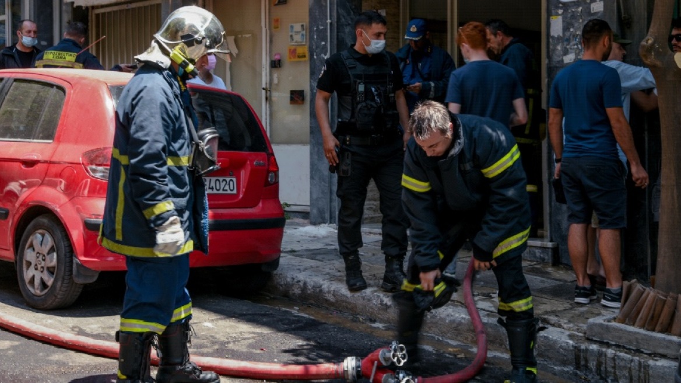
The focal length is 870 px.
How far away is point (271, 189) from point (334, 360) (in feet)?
5.98

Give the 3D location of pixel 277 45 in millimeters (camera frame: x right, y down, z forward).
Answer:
(-763, -1771, 10641)

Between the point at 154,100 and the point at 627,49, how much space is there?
4181 millimetres

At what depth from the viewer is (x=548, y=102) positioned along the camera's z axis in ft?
24.2

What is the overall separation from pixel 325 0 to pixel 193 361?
5546 mm

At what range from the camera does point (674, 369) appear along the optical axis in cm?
458

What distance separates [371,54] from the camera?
6.38 m

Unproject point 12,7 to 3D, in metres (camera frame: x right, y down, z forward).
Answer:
(-5.48, -3.07, 14.62)

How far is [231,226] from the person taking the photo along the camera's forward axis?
626 cm

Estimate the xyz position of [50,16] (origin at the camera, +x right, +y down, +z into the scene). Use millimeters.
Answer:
(-4653, -2801, 14023)

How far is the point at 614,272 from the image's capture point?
5.81 m

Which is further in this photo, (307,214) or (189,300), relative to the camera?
(307,214)

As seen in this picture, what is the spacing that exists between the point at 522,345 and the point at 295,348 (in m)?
1.54

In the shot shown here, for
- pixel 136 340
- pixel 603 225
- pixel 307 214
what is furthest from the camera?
pixel 307 214

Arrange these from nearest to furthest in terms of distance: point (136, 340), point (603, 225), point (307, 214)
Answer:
point (136, 340) → point (603, 225) → point (307, 214)

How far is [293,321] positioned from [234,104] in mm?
1690

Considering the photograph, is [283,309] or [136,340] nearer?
[136,340]

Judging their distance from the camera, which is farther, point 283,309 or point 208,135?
point 283,309

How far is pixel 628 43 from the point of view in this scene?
256 inches

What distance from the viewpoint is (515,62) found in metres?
7.21

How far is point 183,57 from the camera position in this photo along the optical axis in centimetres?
421

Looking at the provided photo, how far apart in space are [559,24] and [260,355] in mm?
3880

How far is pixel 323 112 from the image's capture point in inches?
253
